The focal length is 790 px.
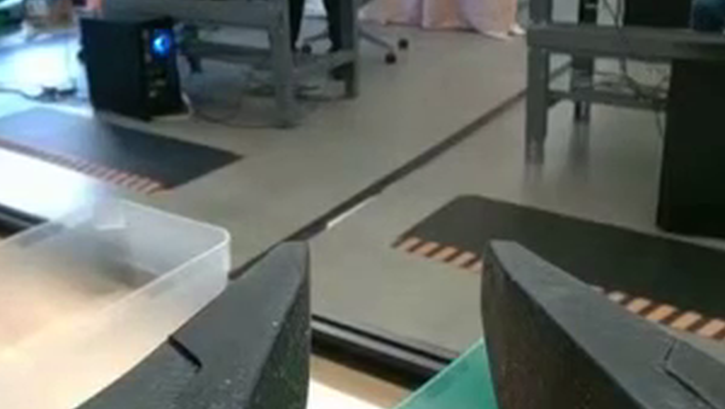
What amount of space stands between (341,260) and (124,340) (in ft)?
6.967

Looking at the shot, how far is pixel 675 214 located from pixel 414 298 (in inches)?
39.93

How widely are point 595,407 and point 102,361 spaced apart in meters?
0.394

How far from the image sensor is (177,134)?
3712mm

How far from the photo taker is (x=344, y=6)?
3598mm

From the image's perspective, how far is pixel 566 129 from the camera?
365.7 cm

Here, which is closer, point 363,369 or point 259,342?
point 259,342

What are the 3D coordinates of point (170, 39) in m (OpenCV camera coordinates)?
(-0.908, -0.776, 3.647)

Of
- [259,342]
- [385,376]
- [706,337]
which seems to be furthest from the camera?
[706,337]

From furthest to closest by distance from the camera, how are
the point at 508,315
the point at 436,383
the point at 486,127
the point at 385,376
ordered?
1. the point at 486,127
2. the point at 385,376
3. the point at 436,383
4. the point at 508,315

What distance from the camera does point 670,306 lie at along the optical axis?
218.8 cm

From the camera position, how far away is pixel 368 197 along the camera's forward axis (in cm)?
306.0

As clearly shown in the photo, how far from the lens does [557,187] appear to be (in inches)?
119.15

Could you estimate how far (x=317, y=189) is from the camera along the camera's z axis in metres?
3.073

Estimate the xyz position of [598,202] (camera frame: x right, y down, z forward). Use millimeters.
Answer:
(852, -13, 2887)

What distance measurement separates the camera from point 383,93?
169.83 inches

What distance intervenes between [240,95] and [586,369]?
4.351 m

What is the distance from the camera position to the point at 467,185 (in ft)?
10.181

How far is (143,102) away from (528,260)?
385.4 centimetres

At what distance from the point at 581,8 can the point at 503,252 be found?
3.331 m

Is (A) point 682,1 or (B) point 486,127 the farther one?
(B) point 486,127

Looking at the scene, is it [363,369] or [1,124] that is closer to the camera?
[363,369]

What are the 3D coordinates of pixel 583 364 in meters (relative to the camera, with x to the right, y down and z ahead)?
(0.021, 0.015, 0.077)
